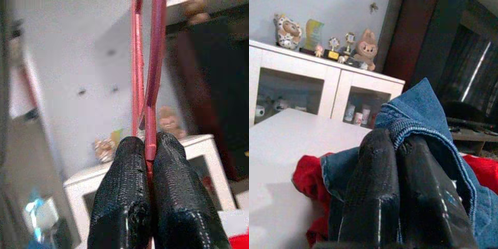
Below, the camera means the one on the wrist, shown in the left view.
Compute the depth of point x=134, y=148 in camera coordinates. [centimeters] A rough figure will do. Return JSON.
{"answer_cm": 8}
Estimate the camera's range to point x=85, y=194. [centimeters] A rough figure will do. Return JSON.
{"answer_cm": 97}
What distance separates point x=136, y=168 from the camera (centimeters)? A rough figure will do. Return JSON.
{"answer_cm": 7}
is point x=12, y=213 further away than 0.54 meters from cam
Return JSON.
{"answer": true}
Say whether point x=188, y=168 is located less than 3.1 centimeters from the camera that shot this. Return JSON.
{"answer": false}
